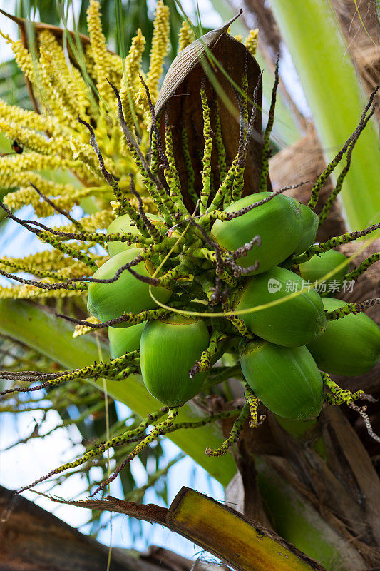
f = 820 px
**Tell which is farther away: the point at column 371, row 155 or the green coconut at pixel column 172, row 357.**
The point at column 371, row 155, by depth.

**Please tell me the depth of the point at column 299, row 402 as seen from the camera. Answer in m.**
1.837 m, roughly.

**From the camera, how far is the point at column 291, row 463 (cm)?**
About 249.3 cm from the camera.

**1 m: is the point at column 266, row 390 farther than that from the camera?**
Yes

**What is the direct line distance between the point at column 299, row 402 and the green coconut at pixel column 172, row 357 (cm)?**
About 30.6 cm, straight-line.

